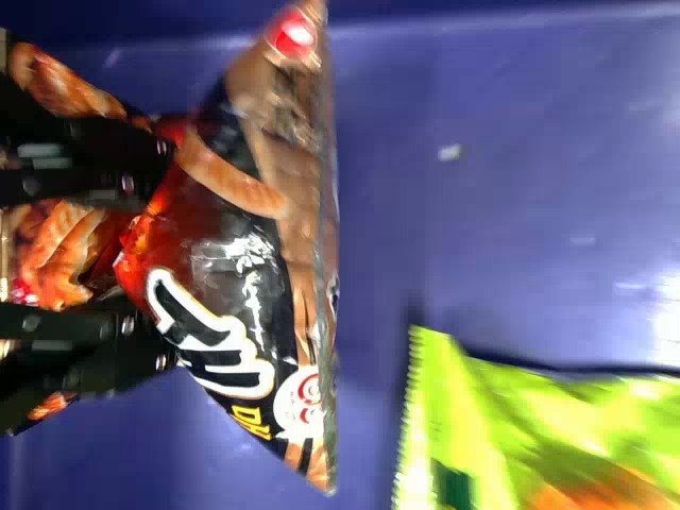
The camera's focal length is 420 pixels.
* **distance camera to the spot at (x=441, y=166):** 0.207 m.
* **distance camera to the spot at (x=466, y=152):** 0.205 m.
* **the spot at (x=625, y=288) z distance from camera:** 0.194 m.
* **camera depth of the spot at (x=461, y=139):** 0.205 m.
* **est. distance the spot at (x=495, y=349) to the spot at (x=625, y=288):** 0.066 m.
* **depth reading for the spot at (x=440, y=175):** 0.207 m.
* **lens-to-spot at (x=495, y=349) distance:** 0.204 m.
